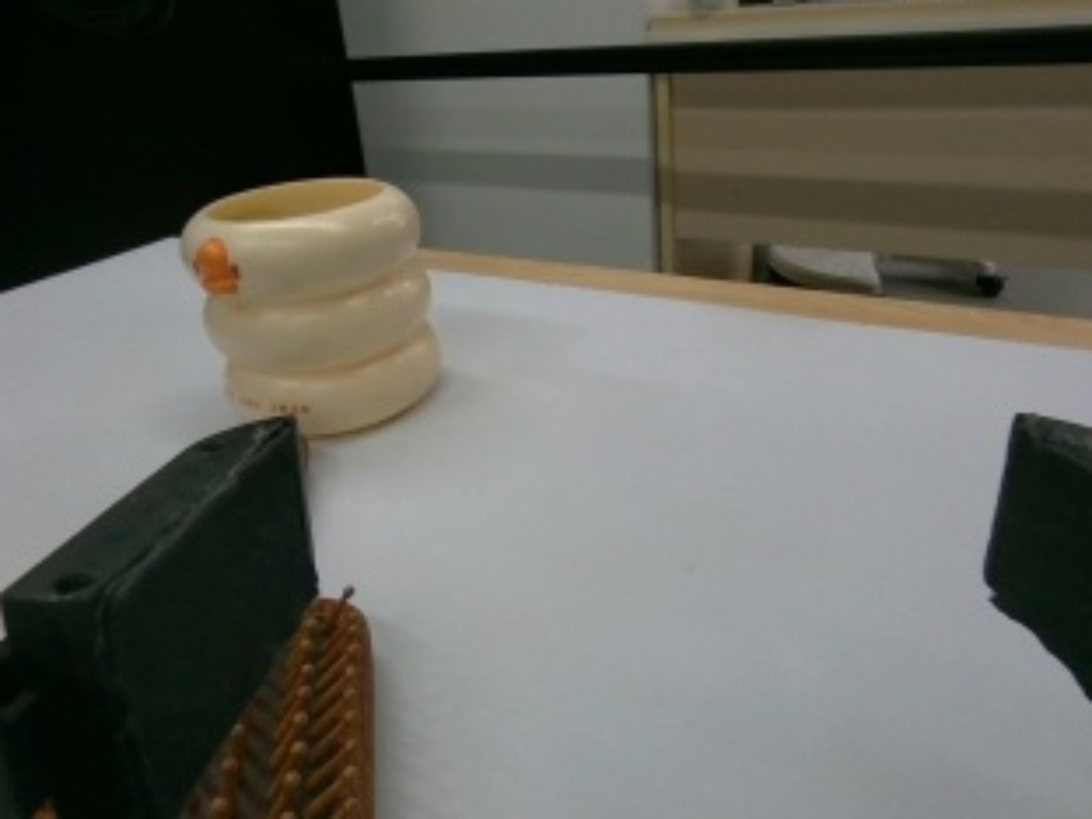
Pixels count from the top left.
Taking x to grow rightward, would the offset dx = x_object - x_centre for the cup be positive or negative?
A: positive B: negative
B
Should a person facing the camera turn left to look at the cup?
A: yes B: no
B
